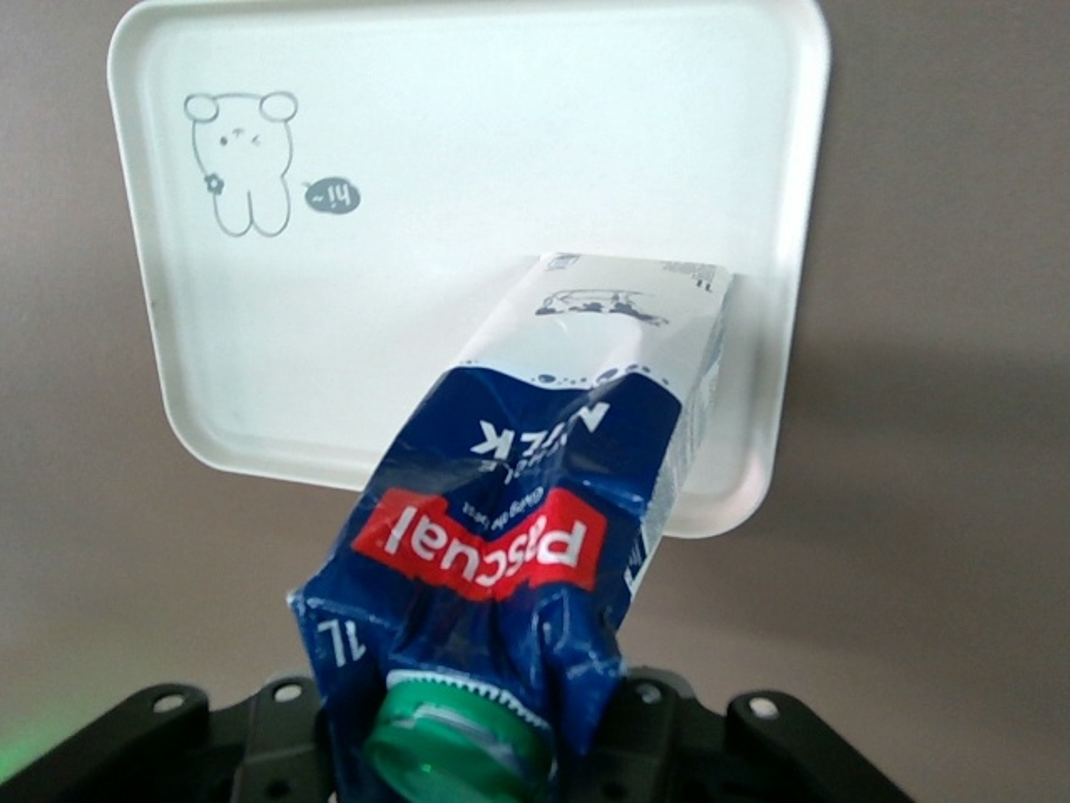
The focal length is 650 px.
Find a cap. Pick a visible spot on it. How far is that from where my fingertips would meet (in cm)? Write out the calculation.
Where the fingertips would meet: pixel (496, 639), depth ≈ 16.4 cm
Cap: pixel (460, 745), depth ≈ 10.0 cm
Forward = object depth - fingertip depth = 10.0 - 16.4 = -6.4 cm
Right of the fingertips ≈ -0.1 cm
Down from the fingertips ≈ -0.7 cm
Total distance = sqrt(forward^2 + right^2 + down^2) = sqrt((-6.4)^2 + (-0.1)^2 + (-0.7)^2) = 6.4 cm
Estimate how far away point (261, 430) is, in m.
0.35
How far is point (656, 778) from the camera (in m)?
0.09
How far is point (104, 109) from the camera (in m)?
0.31
